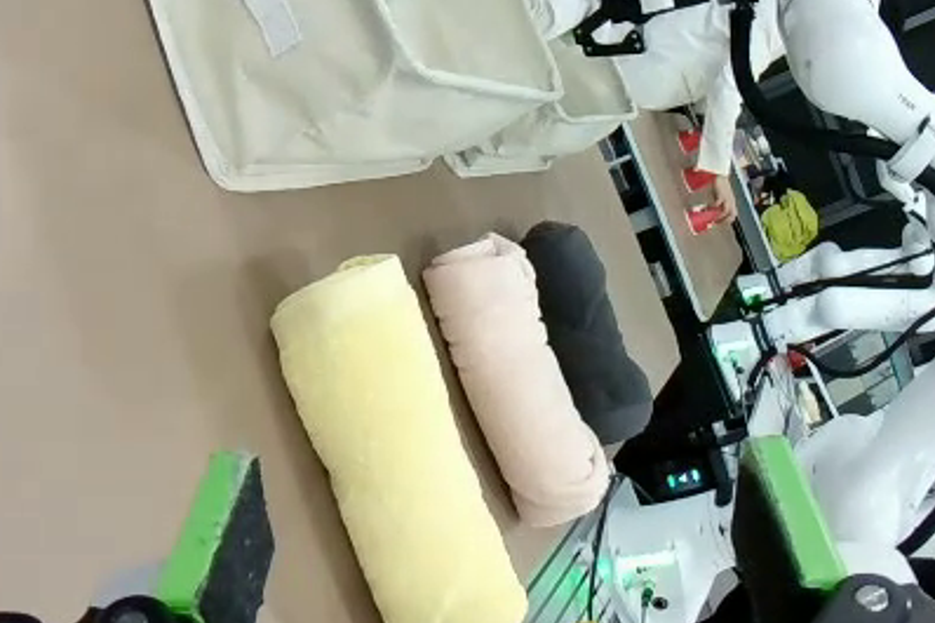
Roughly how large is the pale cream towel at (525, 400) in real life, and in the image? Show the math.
True span ≈ 21.2 cm
Endpoints: (467, 248), (571, 518)
Span in the image = √((571 - 467)² + (518 - 248)²) = 289 px
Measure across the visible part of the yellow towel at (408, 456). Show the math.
True span ≈ 7.3 cm
Endpoints: (332, 485), (460, 438)
Span in the image = √((460 - 332)² + (485 - 438)²) = 136 px
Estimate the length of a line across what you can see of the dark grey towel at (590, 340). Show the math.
True span ≈ 21.1 cm
Endpoints: (545, 224), (628, 439)
Span in the image = √((628 - 545)² + (439 - 224)²) = 230 px
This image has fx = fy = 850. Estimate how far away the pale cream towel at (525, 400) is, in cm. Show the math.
Depth = focal length · true span / span in the image = 850 · 21.2 / 289 = 62.4 cm
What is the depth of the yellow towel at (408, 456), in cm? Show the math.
Depth = focal length · true span / span in the image = 850 · 7.3 / 136 = 45.6 cm
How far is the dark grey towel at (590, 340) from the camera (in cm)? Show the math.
Depth = focal length · true span / span in the image = 850 · 21.1 / 230 = 78.0 cm
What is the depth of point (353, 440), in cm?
42.5
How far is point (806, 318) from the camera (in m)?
2.442
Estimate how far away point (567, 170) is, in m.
1.069
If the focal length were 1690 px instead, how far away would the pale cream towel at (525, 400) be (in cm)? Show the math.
Depth = focal length · true span / span in the image = 1690 · 21.2 / 289 = 124.0 cm
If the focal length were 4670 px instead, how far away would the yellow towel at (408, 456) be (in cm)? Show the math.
Depth = focal length · true span / span in the image = 4670 · 7.3 / 136 = 250.7 cm
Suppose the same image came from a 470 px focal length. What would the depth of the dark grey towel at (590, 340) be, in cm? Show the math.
Depth = focal length · true span / span in the image = 470 · 21.1 / 230 = 43.1 cm
